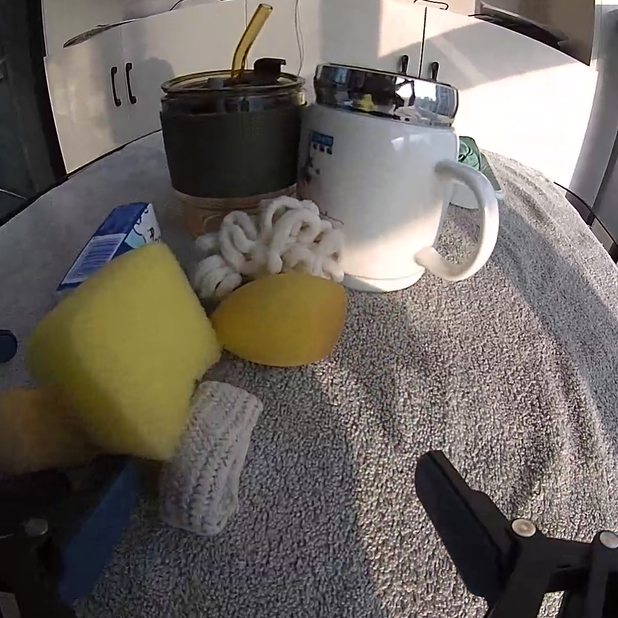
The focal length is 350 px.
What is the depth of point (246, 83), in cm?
16.4
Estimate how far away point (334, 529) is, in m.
0.11
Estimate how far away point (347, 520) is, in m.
0.11
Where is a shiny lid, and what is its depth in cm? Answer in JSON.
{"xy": [402, 97], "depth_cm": 11.4}
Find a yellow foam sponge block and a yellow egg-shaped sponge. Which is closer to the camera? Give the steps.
Yellow foam sponge block: pixel (126, 347), depth ≈ 8.9 cm
Yellow egg-shaped sponge: pixel (278, 319), depth ≈ 13.4 cm
Compare the depths: 8.9 < 13.4
Closer to the camera: yellow foam sponge block
